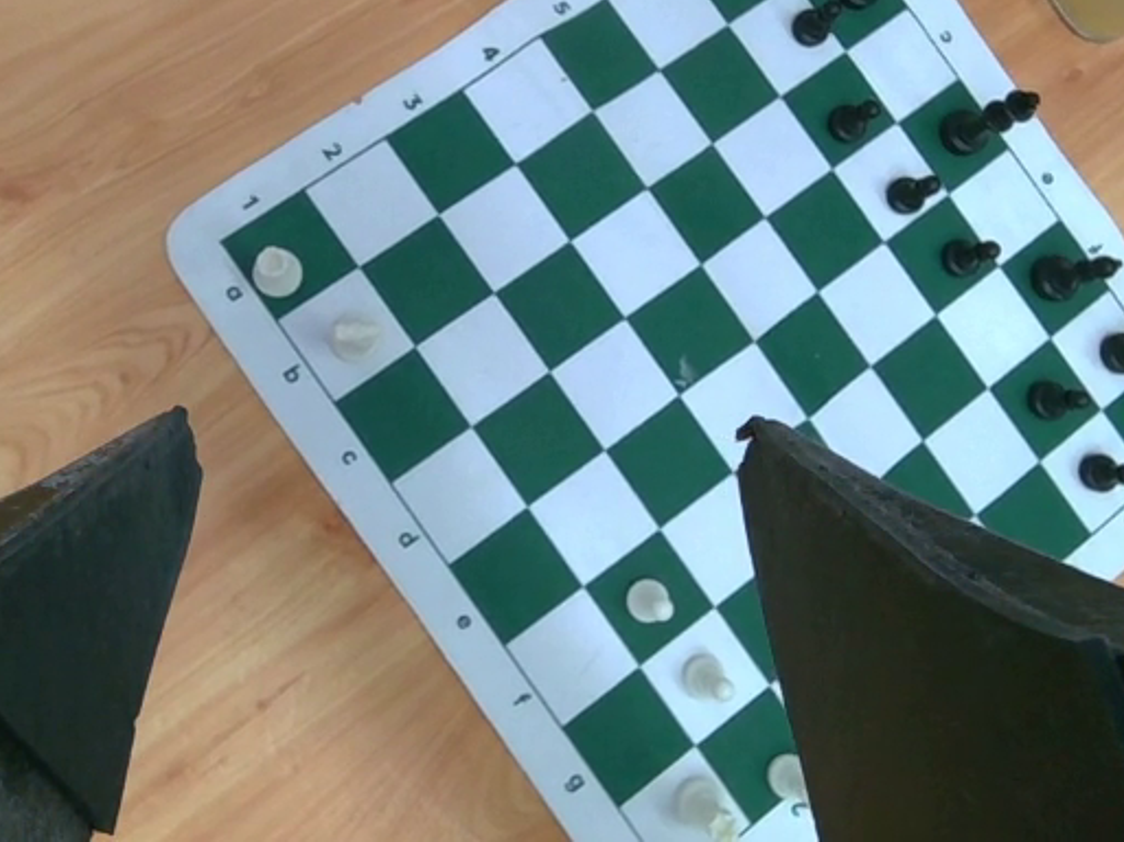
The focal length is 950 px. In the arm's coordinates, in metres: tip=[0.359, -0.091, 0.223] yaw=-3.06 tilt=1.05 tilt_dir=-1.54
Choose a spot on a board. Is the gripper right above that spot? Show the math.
Board: at (627, 338)
Spot straight below the gripper: (416, 456)
Error right in the picture ≈ 0.082 m
Error up in the picture ≈ 0.046 m
Picture right, in the arm's axes = (cos(yaw), sin(yaw)) = (cos(-3.06), sin(-3.06)) = (-0.997, -0.082)
Picture up, in the arm's axes = (-sin(yaw), cos(yaw)) = (0.082, -0.997)
Move = error right · picture right + error up · picture up = 0.082 · (-0.997, -0.082) + 0.046 · (0.082, -0.997) = (-0.078, -0.053) m
New position = tip + move = (0.359, -0.091) + (-0.078, -0.053) = (0.281, -0.144) m
Distance to move = √((-0.078)² + (-0.053)²) = 0.094 m
Lined up (within 0.02 m)? 0.094 ≥ 0.02, so no
